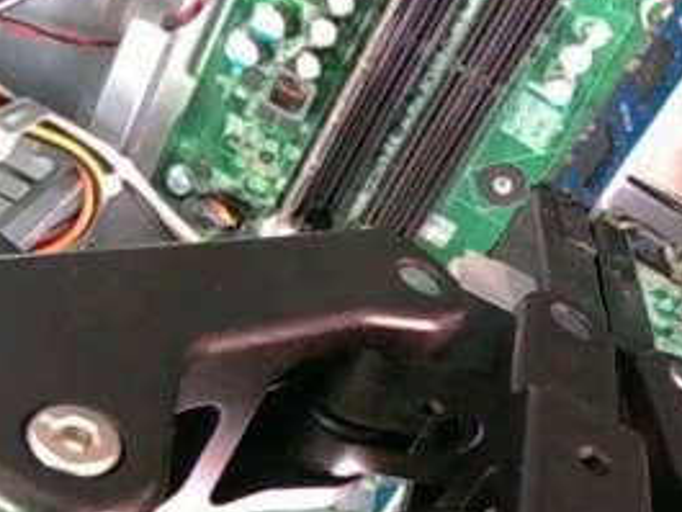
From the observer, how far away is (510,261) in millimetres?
157

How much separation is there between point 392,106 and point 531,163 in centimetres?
3.9

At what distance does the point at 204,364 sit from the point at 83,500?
0.075 feet

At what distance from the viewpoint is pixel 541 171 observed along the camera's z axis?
26.2 centimetres

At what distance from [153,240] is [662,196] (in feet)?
0.477

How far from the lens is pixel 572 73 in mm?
249

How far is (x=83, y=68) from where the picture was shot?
0.946 feet

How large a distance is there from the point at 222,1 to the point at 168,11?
1.6cm

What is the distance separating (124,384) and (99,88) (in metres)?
0.217

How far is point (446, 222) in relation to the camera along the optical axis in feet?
0.897

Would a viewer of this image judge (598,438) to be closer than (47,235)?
Yes

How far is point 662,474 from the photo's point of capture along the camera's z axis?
0.107 metres

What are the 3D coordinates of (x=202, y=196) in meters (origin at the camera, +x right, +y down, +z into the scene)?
(-0.036, -0.015, 0.283)

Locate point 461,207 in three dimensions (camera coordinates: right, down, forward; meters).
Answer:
(0.033, -0.013, 0.271)

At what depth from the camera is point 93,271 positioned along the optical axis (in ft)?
0.318

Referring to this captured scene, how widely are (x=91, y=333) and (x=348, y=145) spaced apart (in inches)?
7.01

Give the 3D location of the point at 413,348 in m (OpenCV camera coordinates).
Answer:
(0.008, 0.011, 0.115)

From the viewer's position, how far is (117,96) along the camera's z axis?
28.1 centimetres

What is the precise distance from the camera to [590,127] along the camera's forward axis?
0.616 feet
